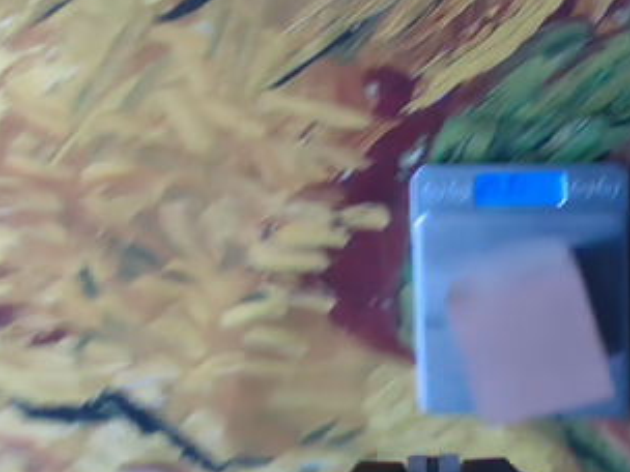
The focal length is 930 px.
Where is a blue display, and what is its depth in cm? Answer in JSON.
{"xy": [506, 189], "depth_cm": 43.7}
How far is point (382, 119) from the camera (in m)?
0.445
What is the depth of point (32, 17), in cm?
45.0
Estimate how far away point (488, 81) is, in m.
0.440
